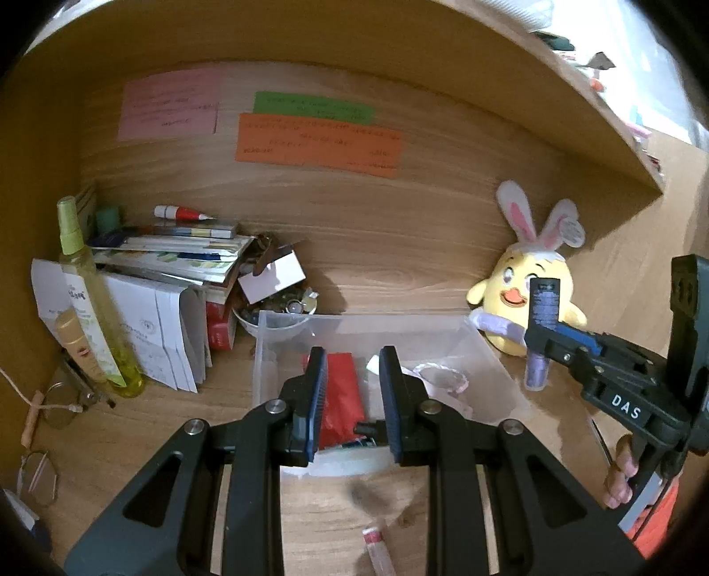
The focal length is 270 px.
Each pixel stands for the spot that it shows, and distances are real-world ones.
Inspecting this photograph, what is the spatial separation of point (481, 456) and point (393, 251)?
35.0 centimetres

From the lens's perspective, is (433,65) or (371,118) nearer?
(433,65)

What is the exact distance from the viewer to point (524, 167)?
353mm

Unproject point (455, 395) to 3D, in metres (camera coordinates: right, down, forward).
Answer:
(0.126, 0.135, 0.301)

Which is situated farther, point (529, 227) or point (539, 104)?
point (529, 227)

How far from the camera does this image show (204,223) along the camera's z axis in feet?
0.943

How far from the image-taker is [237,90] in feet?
0.772

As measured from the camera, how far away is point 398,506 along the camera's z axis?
0.186 metres

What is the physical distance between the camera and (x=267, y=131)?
0.273m

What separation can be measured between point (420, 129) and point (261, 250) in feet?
0.836

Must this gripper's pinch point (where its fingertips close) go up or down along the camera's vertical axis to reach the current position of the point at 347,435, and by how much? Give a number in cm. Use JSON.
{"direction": "down", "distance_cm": 11.1}

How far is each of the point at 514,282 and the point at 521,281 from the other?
0.49 inches

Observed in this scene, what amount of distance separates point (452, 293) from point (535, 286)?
0.996 ft

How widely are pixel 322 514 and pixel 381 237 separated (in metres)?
0.344

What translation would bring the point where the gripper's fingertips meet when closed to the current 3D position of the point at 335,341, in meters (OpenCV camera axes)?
(-0.021, 0.029, 0.179)

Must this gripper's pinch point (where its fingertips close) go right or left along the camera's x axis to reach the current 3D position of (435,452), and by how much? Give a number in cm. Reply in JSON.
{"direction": "right", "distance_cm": 2.2}

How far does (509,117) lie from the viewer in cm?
28.3

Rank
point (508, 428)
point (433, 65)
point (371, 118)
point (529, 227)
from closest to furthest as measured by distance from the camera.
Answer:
1. point (508, 428)
2. point (433, 65)
3. point (371, 118)
4. point (529, 227)

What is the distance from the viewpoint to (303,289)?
0.350m

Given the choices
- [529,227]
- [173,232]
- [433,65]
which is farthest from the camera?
[529,227]

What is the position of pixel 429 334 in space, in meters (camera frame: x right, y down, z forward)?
(0.096, 0.062, 0.337)

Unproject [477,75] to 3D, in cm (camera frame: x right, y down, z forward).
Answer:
(11.9, -20.2, 18.2)

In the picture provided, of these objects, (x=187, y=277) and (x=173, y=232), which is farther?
(x=173, y=232)

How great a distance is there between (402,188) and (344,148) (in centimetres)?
9.5

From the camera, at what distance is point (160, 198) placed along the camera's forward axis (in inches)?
10.89

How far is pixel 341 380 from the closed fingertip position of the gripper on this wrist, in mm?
162

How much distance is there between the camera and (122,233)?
231 mm
